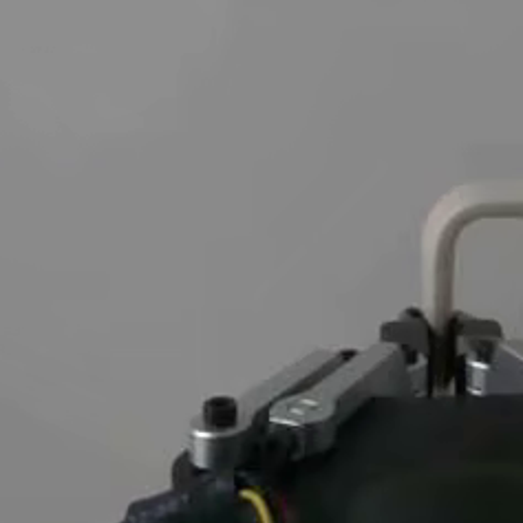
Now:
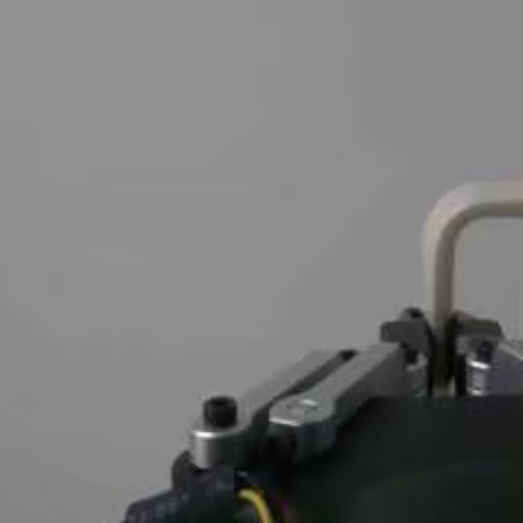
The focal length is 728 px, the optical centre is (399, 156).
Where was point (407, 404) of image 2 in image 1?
on the gripper
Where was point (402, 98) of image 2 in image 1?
out of view
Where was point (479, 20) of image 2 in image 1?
out of view
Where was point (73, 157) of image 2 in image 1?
out of view
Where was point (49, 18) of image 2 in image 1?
out of view
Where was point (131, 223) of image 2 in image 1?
out of view
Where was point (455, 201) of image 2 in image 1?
moved
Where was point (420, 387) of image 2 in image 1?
on the gripper
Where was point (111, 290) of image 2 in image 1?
out of view
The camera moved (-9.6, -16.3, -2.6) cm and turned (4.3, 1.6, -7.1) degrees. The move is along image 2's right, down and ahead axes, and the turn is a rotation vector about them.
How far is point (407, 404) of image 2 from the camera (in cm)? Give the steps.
Match in image 1: it moves with the camera, so can't triangulate
Depth ≈ 17.2 cm
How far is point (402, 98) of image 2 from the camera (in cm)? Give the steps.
Match in image 1: out of view, so can't triangulate
Depth ≈ 52.9 cm
